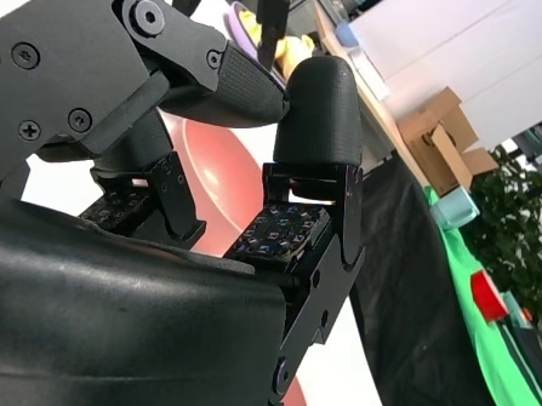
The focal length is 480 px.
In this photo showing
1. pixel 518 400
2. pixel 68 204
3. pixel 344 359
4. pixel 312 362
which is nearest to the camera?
pixel 68 204

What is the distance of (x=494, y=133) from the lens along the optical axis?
2455 mm

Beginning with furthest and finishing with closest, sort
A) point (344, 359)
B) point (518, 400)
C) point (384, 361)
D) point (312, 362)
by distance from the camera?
point (384, 361)
point (518, 400)
point (344, 359)
point (312, 362)

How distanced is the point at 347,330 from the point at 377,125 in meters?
1.612

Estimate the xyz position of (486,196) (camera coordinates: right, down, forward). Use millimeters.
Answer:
(1777, -49, 3848)

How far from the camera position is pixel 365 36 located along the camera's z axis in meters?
2.099

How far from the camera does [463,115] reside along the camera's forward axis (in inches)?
88.13

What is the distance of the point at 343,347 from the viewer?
55.9cm

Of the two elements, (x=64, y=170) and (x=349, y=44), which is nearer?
(x=64, y=170)

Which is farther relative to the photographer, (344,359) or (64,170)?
(344,359)

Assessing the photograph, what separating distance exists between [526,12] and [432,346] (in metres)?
1.876

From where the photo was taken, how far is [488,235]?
382.6 cm

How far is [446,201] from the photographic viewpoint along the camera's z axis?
3.523 feet

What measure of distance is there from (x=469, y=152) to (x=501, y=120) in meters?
0.291

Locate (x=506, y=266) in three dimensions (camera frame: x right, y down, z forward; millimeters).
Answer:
(1874, 503, 3732)

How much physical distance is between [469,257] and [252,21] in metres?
0.711

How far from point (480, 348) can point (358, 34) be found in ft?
5.304

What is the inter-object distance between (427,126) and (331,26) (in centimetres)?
63.6

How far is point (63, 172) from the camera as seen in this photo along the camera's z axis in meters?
0.308

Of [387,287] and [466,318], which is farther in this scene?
[387,287]

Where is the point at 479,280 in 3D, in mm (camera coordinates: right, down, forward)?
(421, 157, 950)

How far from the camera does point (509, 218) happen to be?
3.780 metres

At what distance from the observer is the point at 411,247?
1019mm
